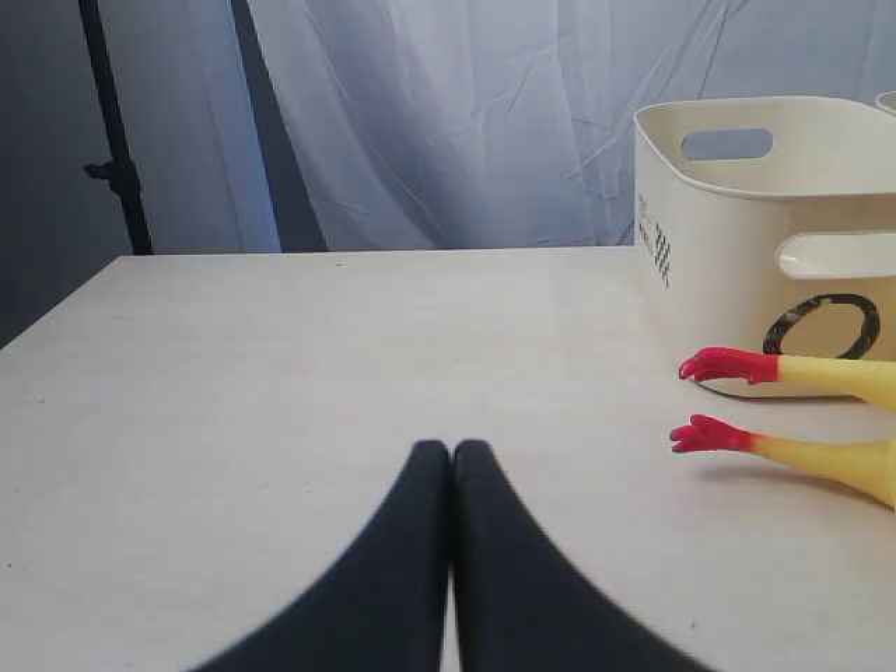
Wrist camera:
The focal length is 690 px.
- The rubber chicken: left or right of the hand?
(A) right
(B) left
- A
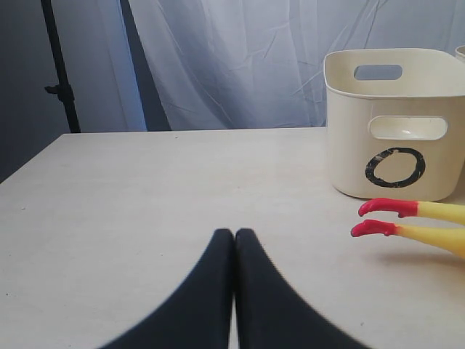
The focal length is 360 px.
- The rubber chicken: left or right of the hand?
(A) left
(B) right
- B
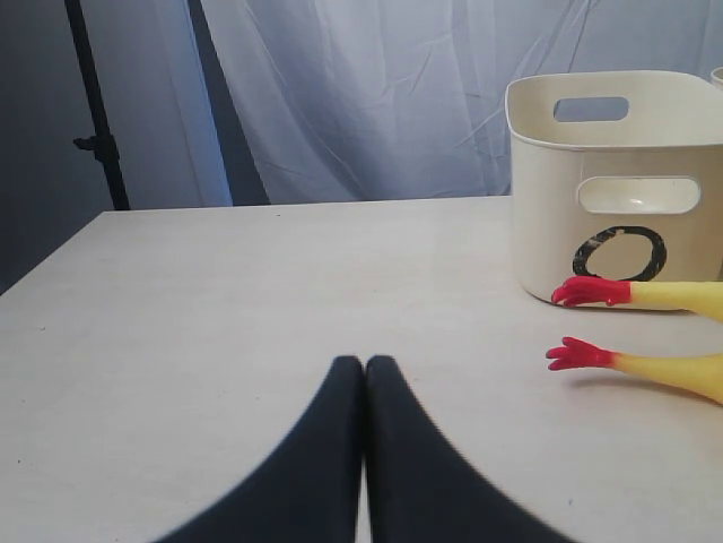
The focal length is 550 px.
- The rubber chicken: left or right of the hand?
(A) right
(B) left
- A
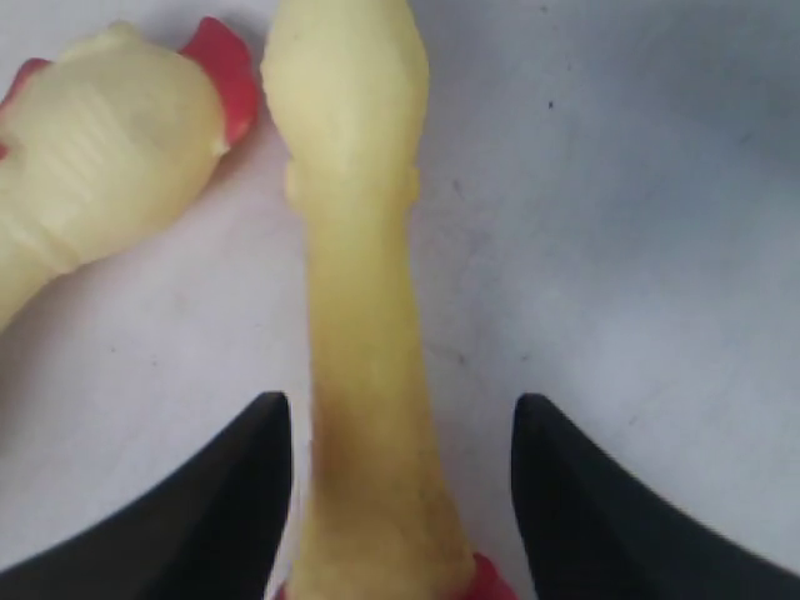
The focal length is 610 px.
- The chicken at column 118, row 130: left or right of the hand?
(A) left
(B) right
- A
